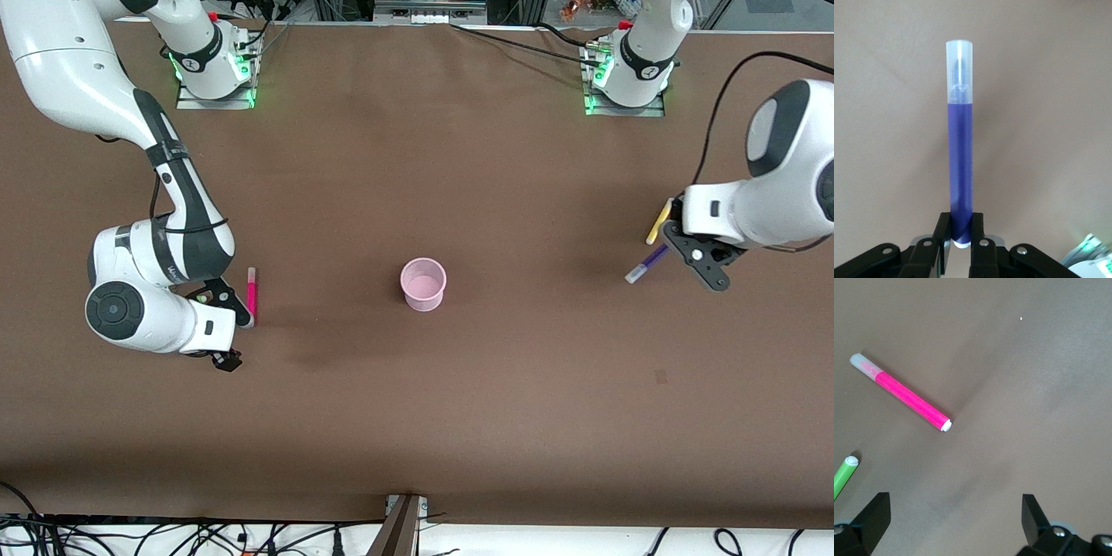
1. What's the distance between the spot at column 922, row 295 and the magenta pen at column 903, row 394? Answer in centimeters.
11.1
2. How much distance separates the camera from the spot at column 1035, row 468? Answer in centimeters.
24.6
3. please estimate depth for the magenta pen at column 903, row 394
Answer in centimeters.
24.5
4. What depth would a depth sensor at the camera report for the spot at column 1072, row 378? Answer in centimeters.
23.4
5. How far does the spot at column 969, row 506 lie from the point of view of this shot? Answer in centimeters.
25.8
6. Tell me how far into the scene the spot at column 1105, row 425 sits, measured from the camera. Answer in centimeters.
23.5
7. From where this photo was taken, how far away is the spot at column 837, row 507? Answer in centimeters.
27.6
